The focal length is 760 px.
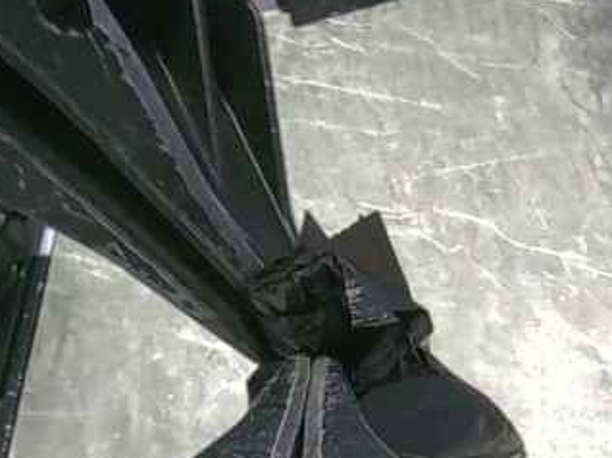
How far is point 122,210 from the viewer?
0.143m

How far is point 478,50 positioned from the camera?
611mm

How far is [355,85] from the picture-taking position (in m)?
0.625

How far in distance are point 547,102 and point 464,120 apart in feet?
0.205

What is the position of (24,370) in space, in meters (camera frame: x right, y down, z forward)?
(-0.207, 0.105, 0.559)

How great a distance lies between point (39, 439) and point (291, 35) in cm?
38.9

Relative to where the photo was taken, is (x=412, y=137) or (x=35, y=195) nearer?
(x=35, y=195)

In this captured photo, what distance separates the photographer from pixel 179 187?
13.8 centimetres

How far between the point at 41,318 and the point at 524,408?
0.362 meters

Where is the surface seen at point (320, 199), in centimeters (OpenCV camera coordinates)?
(1.1, -2.2, 57.3)

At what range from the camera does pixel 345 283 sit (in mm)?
158

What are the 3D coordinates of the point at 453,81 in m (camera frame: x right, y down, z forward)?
(0.116, -0.115, 0.601)

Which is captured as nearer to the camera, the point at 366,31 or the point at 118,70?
the point at 118,70

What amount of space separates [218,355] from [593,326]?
25.1 cm

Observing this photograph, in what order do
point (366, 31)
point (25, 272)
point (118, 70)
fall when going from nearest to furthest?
point (118, 70) < point (25, 272) < point (366, 31)

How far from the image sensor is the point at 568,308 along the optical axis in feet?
1.567

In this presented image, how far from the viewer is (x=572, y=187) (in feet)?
1.718

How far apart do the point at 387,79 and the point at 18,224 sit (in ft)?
1.042

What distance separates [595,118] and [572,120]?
0.054ft

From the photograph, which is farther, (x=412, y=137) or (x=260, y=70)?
(x=412, y=137)

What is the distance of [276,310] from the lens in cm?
15.1

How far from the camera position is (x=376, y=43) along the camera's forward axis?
0.644 metres

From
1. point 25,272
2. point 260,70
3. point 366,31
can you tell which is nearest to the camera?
point 260,70
